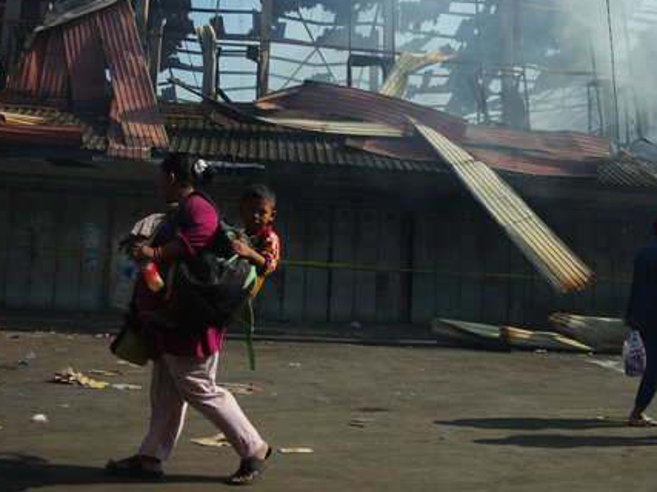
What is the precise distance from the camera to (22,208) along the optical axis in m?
11.3

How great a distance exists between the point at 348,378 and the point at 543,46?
46.6 ft

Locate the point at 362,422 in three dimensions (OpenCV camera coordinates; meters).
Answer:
(0.27, 1.36, 4.24)

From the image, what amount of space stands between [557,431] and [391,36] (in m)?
11.9

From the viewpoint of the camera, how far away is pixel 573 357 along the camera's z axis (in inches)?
346

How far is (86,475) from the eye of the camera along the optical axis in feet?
9.42

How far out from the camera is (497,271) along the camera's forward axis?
469 inches

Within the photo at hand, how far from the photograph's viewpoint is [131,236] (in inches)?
110

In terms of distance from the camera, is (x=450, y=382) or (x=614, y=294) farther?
(x=614, y=294)

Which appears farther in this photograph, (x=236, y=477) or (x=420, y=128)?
(x=420, y=128)

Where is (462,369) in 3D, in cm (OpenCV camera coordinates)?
(179, 165, 720)

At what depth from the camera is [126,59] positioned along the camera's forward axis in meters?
11.6

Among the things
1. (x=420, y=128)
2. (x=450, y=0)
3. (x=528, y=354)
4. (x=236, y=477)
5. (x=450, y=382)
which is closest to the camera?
(x=236, y=477)

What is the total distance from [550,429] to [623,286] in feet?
30.5

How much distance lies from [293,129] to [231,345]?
454 centimetres

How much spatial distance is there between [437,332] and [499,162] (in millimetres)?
3522

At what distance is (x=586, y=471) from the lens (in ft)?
10.2

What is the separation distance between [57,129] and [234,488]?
853 centimetres

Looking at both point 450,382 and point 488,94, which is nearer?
point 450,382

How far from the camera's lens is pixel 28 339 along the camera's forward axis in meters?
8.46

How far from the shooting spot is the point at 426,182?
412 inches

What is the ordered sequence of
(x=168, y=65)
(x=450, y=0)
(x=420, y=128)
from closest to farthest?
(x=420, y=128), (x=450, y=0), (x=168, y=65)

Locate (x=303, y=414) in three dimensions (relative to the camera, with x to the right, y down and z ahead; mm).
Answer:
(-193, 1367, 4501)
